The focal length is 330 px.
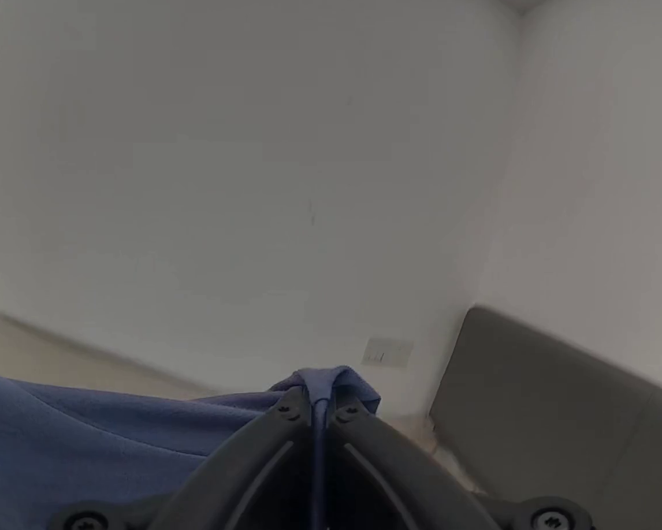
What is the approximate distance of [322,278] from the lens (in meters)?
1.048

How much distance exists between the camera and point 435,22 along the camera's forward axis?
1006mm

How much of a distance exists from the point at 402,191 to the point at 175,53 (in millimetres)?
886

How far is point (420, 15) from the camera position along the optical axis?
99.0 centimetres

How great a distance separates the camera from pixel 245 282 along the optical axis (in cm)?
99.8

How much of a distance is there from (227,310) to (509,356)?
893 millimetres

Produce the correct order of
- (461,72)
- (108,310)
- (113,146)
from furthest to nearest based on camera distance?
(461,72) → (108,310) → (113,146)

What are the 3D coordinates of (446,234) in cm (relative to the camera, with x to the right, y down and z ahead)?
(41.0, -10.8, 112.2)

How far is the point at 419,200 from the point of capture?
1.082 m

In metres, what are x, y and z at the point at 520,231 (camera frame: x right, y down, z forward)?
(0.679, -0.116, 1.056)

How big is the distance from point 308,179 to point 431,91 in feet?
1.836

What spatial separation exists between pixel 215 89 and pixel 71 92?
0.520 metres

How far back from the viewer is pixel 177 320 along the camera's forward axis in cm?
96.7

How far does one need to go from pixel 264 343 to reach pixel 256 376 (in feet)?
0.418

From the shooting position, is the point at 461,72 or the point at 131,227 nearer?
the point at 131,227

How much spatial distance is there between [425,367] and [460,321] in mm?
219

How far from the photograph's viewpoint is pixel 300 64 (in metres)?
0.930

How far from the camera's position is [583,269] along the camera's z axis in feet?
2.544

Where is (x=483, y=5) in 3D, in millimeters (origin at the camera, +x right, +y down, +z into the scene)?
(685, -1120, 1043)

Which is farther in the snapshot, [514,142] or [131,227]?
[514,142]

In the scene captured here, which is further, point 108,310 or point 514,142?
point 514,142

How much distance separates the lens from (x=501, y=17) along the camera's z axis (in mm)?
1067

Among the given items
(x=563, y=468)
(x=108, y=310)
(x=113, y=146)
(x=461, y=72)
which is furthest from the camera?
(x=461, y=72)
